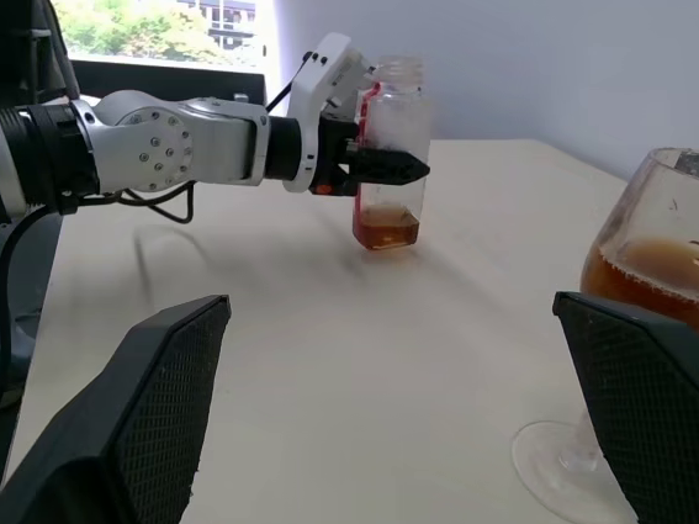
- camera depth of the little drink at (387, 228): 45.4 cm.
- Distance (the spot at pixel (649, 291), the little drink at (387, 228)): 28.1 cm.
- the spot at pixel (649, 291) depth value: 18.9 cm.
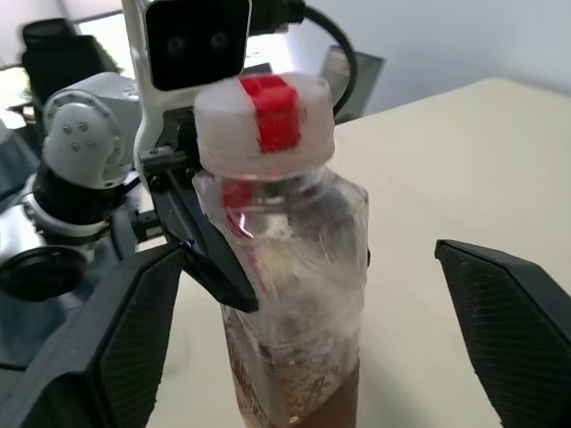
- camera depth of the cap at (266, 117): 9.2 cm.
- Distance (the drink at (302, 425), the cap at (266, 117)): 13.2 cm.
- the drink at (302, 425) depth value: 16.1 cm.
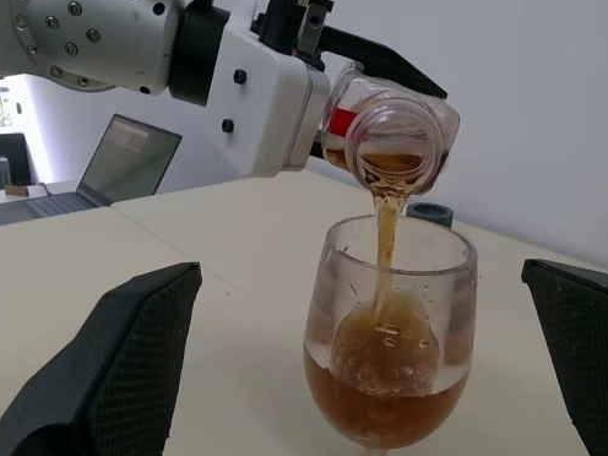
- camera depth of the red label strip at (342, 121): 19.1 cm.
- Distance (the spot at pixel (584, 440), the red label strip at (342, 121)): 13.9 cm.
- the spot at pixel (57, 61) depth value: 22.5 cm.
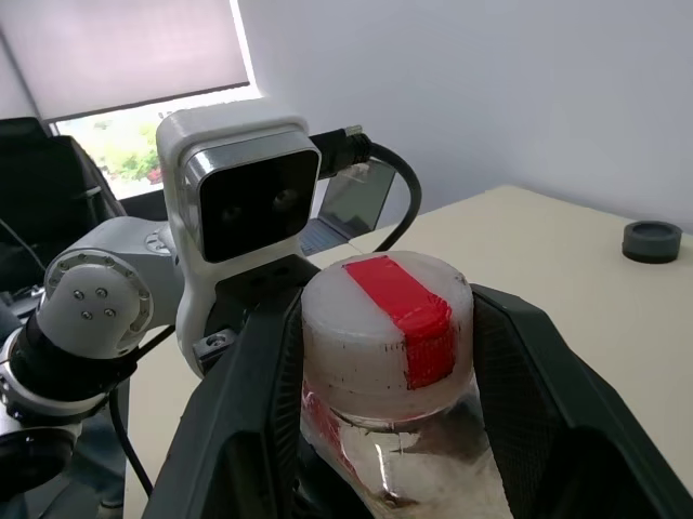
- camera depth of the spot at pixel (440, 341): 8.4 cm.
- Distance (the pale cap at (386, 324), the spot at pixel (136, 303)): 18.7 cm.
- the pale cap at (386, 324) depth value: 8.4 cm.
